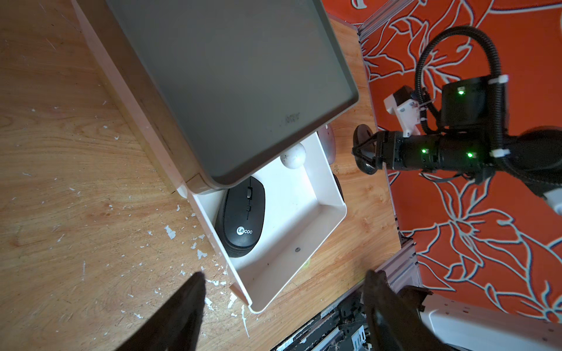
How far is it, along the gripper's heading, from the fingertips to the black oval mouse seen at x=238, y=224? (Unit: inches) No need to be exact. 5
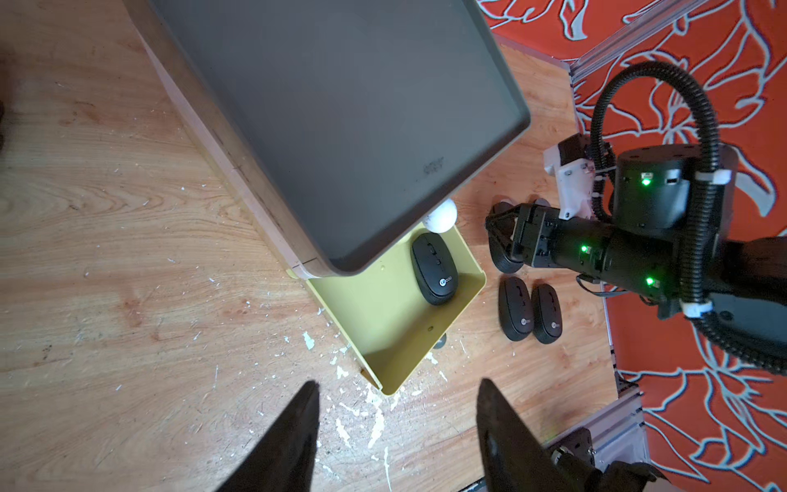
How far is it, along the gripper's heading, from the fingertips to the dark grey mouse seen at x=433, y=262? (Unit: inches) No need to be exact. 11
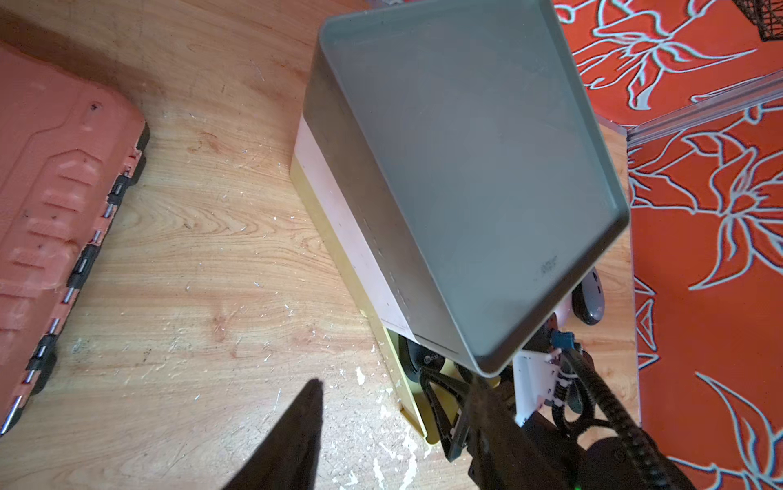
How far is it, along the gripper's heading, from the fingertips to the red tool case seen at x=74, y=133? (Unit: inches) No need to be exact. 6
